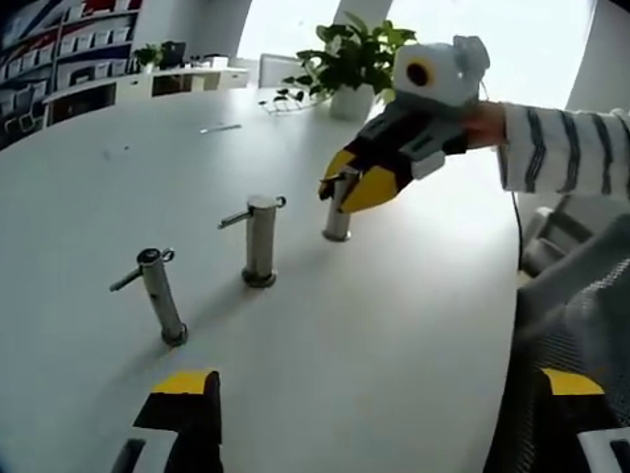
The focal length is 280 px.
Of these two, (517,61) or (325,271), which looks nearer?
(325,271)

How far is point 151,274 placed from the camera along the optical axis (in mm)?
118

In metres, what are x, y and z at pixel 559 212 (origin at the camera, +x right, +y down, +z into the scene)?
(1.163, -0.144, 0.973)

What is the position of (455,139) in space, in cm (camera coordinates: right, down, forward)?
(12.0, -8.9, 21.5)

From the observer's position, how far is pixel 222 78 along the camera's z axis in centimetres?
262.5

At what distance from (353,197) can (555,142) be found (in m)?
0.24

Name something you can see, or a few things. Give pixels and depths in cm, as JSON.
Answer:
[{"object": "potted green plant", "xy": [359, 57], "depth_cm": 71.2}]

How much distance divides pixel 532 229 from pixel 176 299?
4.357 ft

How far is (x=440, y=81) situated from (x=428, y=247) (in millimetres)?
176

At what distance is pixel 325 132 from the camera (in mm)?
622

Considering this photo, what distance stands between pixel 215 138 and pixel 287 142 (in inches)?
5.34

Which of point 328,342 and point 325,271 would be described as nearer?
point 328,342

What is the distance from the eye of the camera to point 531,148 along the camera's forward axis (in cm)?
22.8

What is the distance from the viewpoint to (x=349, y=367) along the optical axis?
0.519 feet

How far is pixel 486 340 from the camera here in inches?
7.32

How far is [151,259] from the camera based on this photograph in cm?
11.8

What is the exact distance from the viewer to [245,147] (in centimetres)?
45.0

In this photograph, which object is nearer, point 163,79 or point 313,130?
point 313,130
